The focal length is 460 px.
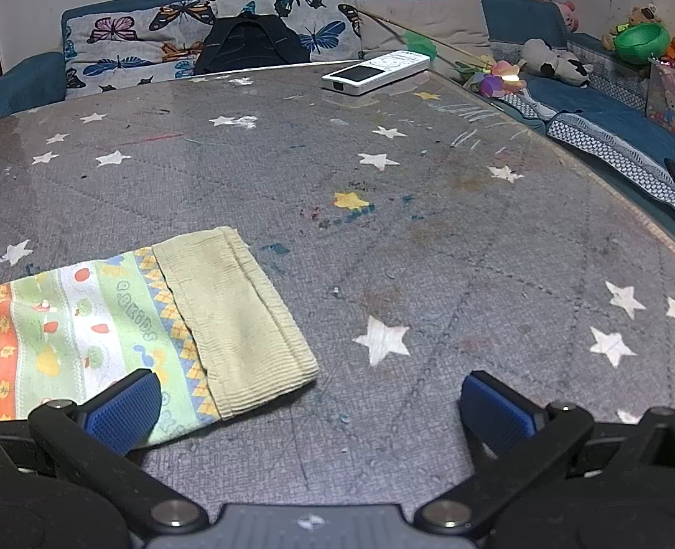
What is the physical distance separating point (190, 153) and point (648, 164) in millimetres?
1388

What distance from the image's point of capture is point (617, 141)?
1262mm

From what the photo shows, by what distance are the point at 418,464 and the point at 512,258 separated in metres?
0.134

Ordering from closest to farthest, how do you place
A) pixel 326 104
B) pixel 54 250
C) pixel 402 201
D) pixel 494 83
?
pixel 54 250, pixel 402 201, pixel 326 104, pixel 494 83

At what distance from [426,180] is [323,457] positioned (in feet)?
0.682

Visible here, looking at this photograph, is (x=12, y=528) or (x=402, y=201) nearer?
(x=12, y=528)

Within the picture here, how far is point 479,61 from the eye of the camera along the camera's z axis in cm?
169.4

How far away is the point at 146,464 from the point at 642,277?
0.261 metres

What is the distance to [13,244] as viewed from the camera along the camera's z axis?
0.767 feet

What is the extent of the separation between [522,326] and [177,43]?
172.7cm

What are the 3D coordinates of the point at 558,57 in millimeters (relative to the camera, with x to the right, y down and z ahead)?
(1069, -1025, 1852)

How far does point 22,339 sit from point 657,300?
313mm

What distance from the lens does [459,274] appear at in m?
0.224

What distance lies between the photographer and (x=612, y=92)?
5.694 feet

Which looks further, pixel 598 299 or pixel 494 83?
pixel 494 83

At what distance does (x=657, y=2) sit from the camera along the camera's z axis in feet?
4.866

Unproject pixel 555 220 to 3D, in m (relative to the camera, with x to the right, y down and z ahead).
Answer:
(0.137, -0.033, 0.266)

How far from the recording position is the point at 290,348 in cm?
17.5

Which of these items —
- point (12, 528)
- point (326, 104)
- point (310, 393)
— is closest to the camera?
point (12, 528)

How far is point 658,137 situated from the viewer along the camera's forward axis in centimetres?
135.5

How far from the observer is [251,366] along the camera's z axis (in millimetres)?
168

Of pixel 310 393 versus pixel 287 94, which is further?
pixel 287 94

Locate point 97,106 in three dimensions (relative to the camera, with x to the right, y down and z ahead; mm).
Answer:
(-259, -183, 431)
